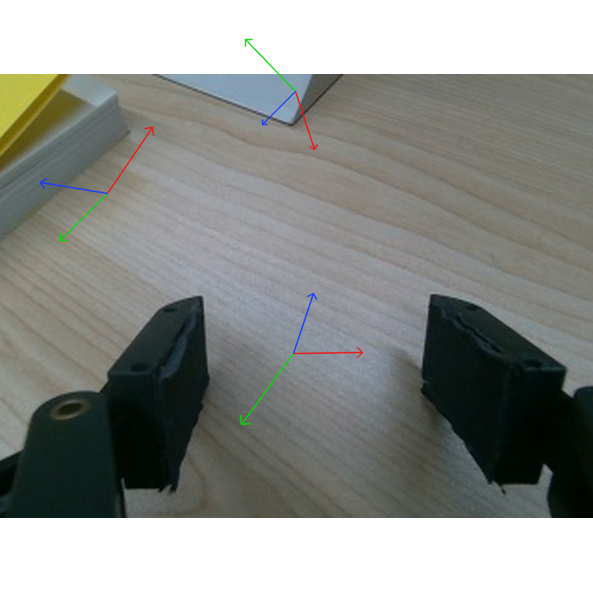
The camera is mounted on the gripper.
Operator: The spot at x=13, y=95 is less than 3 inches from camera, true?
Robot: No.
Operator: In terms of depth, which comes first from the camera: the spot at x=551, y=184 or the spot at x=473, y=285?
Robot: Of the spot at x=473, y=285 and the spot at x=551, y=184, the one nearer the lens is the spot at x=473, y=285.
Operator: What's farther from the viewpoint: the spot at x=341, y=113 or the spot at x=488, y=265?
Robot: Of the spot at x=341, y=113 and the spot at x=488, y=265, the camera is farther from the spot at x=341, y=113.
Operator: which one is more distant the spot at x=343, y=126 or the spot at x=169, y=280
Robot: Between the spot at x=343, y=126 and the spot at x=169, y=280, the one lying at greater depth is the spot at x=343, y=126.
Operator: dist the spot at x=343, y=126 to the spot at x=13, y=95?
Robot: The 3D distance between the spot at x=343, y=126 and the spot at x=13, y=95 comes to 4.4 inches.
